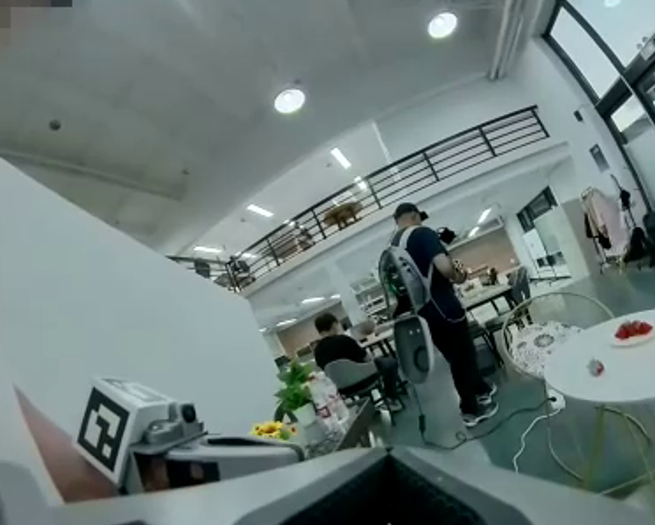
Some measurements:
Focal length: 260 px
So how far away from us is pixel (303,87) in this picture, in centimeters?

around 479.2 cm

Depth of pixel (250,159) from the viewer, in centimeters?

around 563.2 cm

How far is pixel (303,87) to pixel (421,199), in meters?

around 3.004 m

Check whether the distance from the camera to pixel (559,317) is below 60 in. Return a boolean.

false

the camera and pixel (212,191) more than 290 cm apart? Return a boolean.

true

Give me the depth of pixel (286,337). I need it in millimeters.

around 5816 mm

